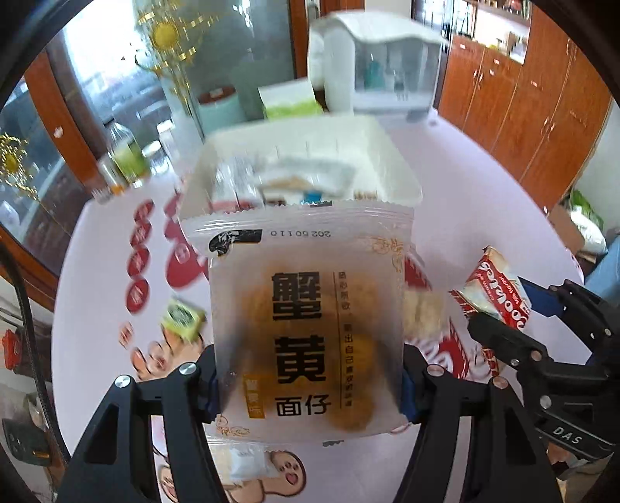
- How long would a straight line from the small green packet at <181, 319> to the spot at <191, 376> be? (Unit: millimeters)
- 231 mm
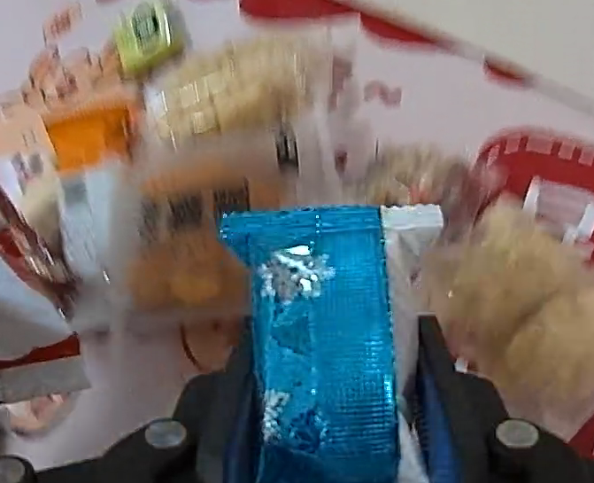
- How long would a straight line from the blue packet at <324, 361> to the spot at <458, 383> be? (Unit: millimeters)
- 24 mm
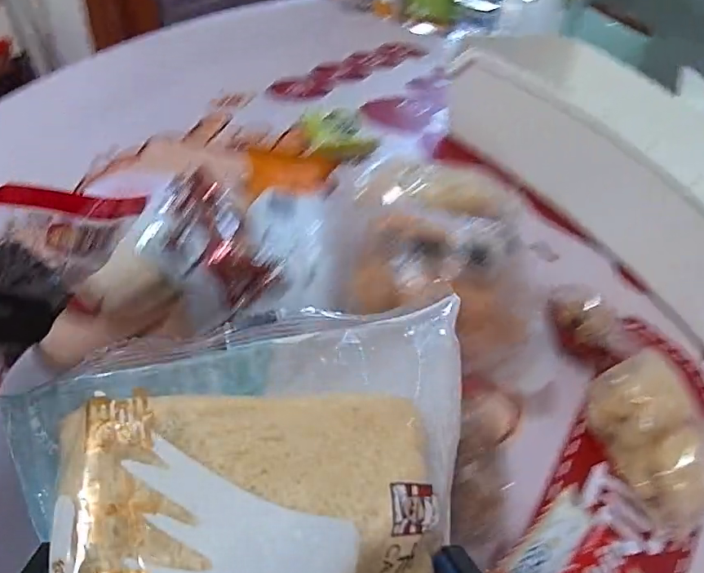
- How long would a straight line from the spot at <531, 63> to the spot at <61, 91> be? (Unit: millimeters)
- 480 mm
